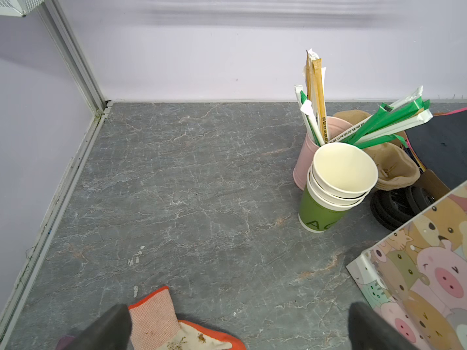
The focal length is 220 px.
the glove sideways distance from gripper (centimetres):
left by 8
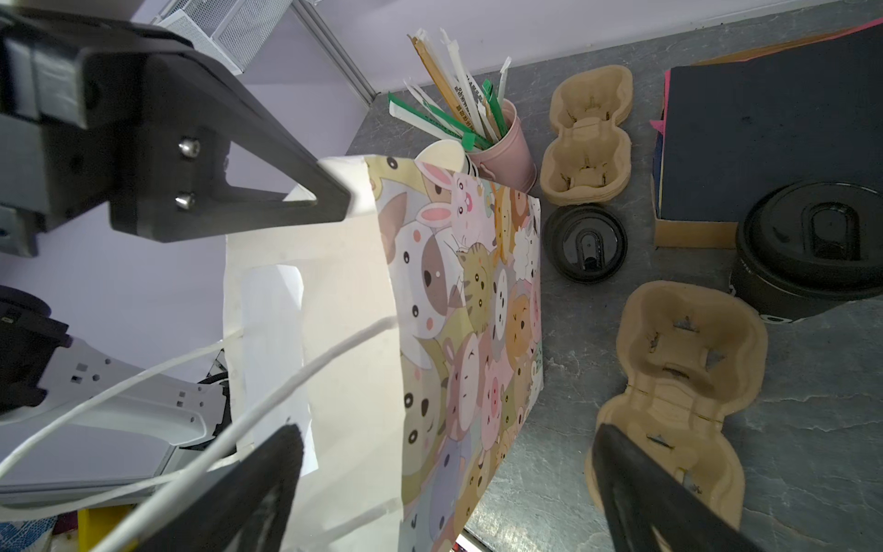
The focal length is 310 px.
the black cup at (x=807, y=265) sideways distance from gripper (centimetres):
right by 24
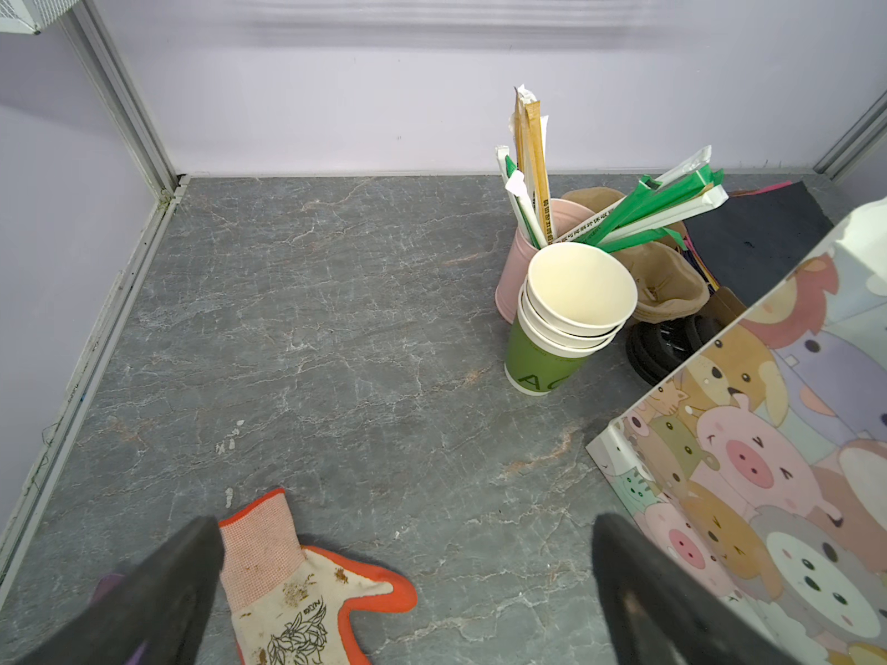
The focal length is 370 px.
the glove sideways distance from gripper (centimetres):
left by 8
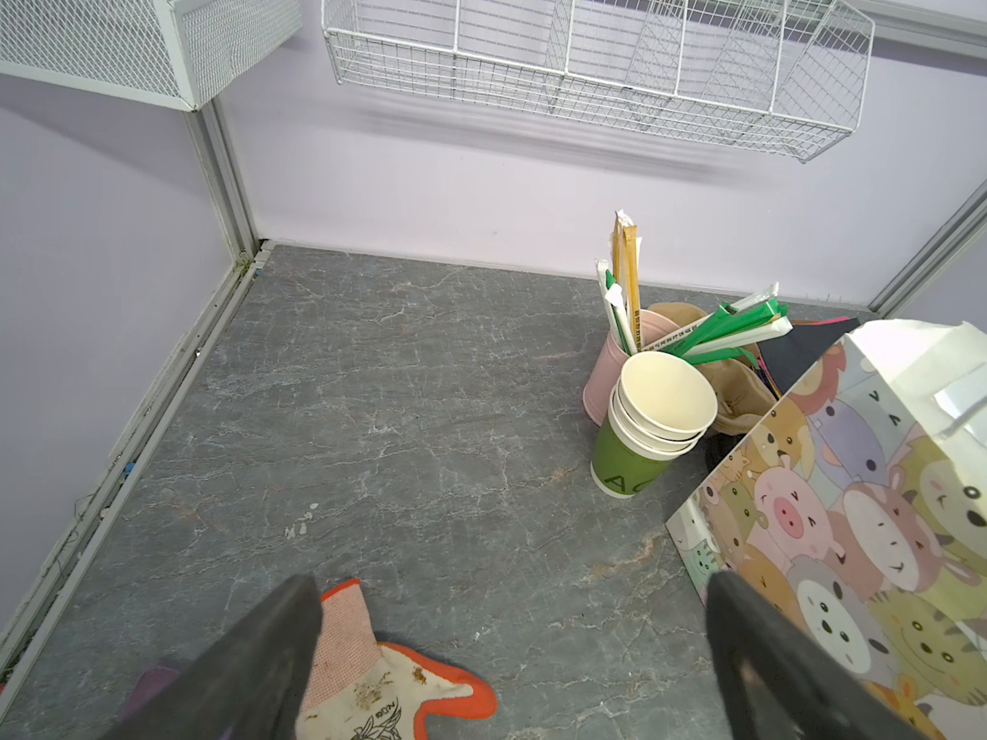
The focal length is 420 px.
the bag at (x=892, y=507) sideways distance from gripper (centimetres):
right by 21
